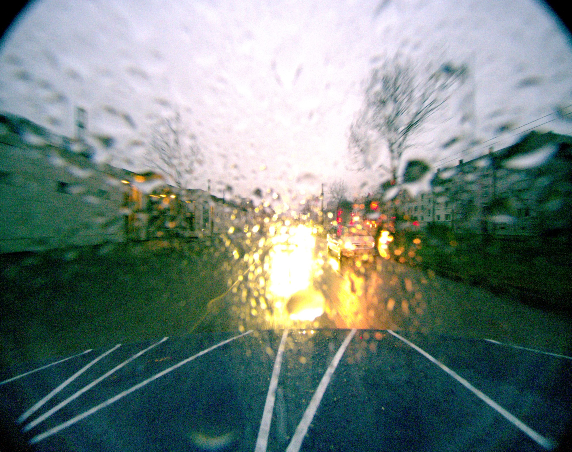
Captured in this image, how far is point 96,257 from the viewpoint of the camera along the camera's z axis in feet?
32.2

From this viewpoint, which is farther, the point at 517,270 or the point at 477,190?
the point at 477,190

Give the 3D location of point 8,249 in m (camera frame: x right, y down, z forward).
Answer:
(-12.30, 0.92, 8.87)

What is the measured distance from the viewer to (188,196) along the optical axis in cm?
2274

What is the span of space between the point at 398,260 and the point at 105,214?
17863 millimetres

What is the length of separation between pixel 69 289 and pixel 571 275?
13178mm

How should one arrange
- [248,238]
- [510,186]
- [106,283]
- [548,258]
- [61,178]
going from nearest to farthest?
[106,283]
[548,258]
[61,178]
[248,238]
[510,186]

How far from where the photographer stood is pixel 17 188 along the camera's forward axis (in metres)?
9.17

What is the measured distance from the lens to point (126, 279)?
20.0 ft

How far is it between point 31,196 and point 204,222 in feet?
45.1

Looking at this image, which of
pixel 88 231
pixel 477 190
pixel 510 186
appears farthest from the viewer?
pixel 477 190

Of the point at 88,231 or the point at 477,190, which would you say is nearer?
the point at 88,231

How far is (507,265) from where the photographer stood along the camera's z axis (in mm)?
7095

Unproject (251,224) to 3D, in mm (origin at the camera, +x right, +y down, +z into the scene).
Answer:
(-11660, -1190, 65915)

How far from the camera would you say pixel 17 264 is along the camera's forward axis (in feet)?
25.5

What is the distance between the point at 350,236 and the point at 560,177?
44920 millimetres

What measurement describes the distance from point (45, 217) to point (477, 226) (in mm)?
58205

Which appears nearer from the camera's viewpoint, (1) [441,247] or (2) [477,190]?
(1) [441,247]

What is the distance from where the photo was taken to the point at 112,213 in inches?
554

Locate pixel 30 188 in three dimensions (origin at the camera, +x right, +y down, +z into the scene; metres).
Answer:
(-12.28, -1.90, 9.63)

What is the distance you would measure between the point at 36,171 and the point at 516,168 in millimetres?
56072

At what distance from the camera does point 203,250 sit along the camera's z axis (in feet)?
40.4

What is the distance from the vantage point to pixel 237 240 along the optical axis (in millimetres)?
21706
